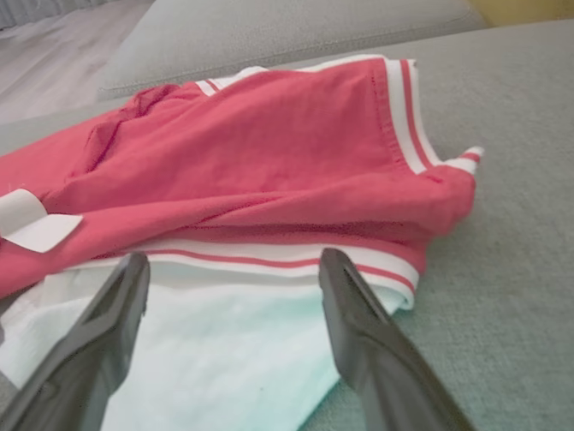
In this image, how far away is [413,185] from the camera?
166mm

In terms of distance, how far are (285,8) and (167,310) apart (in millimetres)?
554

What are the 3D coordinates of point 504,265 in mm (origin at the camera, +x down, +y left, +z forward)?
(19, -82, 173)

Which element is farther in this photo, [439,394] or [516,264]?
[516,264]

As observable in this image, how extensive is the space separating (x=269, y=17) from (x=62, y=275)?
0.526 metres

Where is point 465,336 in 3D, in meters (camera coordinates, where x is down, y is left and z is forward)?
(0.042, -0.061, 0.153)

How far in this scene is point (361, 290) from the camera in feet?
0.307

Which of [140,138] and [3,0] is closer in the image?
[140,138]

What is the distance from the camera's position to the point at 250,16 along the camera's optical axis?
0.613 m

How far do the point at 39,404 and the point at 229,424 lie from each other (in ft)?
0.280

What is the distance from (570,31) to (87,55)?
219.6cm

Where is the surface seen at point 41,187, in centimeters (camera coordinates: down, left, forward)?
(-1.6, 13.9, 22.4)

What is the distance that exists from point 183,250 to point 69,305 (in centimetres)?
5.2

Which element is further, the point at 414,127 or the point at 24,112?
the point at 24,112

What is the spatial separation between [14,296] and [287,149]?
14.9 centimetres

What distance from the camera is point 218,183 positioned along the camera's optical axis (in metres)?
0.209

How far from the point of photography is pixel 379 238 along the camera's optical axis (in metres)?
0.172

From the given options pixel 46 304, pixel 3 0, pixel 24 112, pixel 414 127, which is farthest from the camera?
pixel 3 0

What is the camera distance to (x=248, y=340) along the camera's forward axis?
155 millimetres

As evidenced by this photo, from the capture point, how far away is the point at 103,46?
2143 millimetres

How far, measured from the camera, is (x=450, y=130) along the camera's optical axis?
0.248 m

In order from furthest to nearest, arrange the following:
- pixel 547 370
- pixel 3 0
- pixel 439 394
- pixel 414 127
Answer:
pixel 3 0
pixel 414 127
pixel 547 370
pixel 439 394

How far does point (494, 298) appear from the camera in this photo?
0.163 metres
